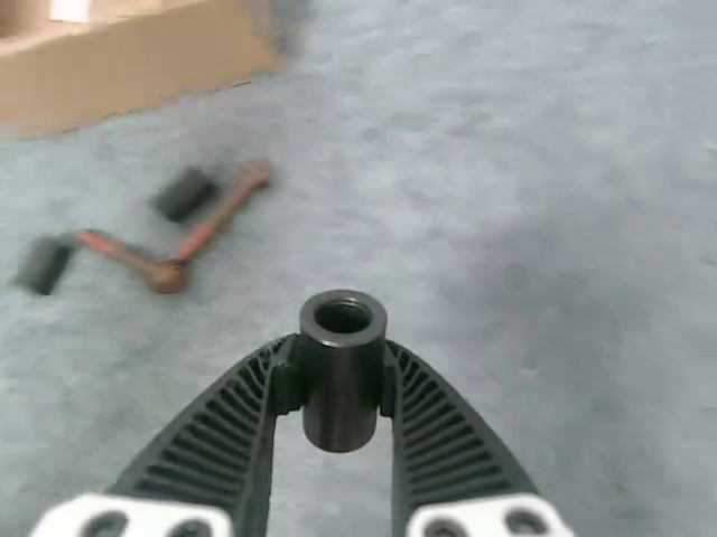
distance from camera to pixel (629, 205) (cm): 27.4
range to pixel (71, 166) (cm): 32.1
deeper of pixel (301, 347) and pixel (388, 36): pixel (388, 36)
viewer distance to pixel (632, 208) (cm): 27.3
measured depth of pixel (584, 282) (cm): 26.3
